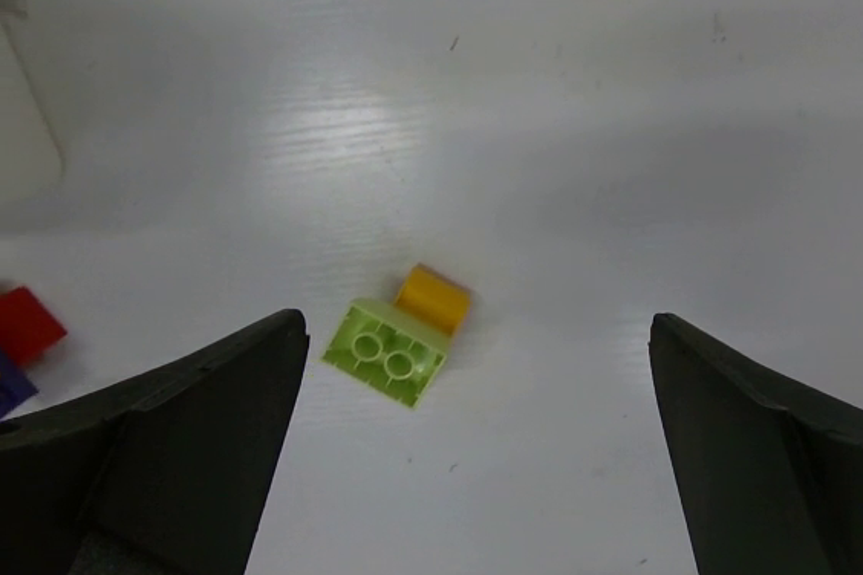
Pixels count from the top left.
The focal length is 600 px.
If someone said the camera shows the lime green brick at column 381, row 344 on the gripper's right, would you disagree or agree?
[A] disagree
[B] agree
[A]
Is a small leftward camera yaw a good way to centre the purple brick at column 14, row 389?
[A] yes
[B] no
[A]
